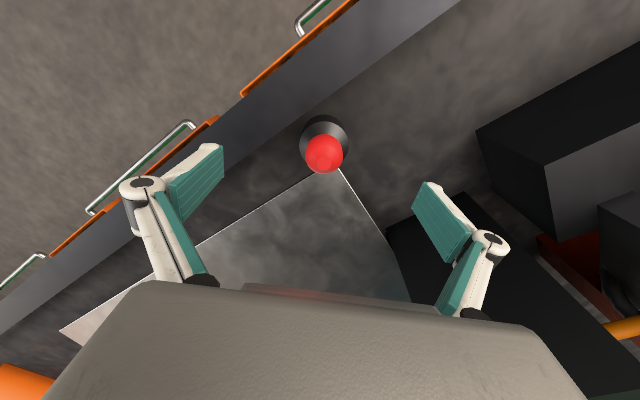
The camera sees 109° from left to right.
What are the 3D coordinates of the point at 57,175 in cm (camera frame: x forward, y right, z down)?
(134.5, -152.5, -14.2)

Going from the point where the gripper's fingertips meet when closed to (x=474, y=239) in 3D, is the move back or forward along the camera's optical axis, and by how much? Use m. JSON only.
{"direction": "back", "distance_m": 0.050}

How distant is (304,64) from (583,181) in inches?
11.87

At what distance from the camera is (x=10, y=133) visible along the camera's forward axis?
1.215 metres

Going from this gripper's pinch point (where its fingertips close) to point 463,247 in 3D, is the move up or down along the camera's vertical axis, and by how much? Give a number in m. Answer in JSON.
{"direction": "down", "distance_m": 0.043}

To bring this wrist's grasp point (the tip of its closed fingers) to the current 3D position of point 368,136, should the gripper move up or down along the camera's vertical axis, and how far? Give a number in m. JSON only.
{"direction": "up", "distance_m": 0.074}

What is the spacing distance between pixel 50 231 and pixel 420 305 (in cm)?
240.4

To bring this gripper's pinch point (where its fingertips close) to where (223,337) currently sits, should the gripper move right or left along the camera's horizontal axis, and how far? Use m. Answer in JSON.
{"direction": "left", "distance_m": 0.021}

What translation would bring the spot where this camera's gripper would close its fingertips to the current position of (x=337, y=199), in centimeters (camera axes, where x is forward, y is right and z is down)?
(19.7, 2.5, 1.5)

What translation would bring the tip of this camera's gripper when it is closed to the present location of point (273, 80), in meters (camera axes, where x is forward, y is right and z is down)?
(0.067, -0.051, -0.107)

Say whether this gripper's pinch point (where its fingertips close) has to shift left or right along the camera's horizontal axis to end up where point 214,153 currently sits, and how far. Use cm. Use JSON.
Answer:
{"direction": "left", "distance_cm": 7.0}

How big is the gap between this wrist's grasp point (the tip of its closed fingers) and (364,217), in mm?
223

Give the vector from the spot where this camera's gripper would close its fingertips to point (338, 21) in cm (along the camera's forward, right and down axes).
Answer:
(4.1, 1.4, -14.8)

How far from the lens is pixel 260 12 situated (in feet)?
3.079

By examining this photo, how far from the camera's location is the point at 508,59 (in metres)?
0.278

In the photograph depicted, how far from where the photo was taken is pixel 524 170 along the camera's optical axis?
0.258m

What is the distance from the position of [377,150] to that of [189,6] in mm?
1102

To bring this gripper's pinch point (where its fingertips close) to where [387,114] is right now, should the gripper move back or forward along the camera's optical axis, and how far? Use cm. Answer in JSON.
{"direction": "forward", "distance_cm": 14.1}

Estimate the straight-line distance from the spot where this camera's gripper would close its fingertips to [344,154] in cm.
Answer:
13.8

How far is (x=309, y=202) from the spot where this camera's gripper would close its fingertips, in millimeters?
205
